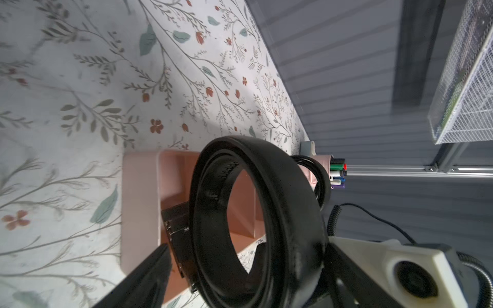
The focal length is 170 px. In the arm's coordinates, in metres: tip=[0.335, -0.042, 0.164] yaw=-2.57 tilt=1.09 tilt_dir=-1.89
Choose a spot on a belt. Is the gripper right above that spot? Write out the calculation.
Belt: pixel (293, 213)
Where the gripper would land: (157, 226)
Offset right in the picture ≈ 0.004 m
Offset up in the picture ≈ 0.021 m
Picture right, in the arm's axes = (cos(yaw), sin(yaw)) = (cos(-2.57), sin(-2.57)) = (-0.841, -0.541)
Picture up, in the arm's axes = (-sin(yaw), cos(yaw)) = (0.541, -0.841)
Move = offset right × picture right + offset up × picture up = 0.004 × (-0.841, -0.541) + 0.021 × (0.541, -0.841) = (0.008, -0.020) m
Target = tip + move = (0.335, -0.042) + (0.008, -0.020) = (0.343, -0.062) m
Length of the move = √(0.008² + (-0.020)²) = 0.022 m
Lined up (within 0.02 m)? 0.022 ≥ 0.02, so no
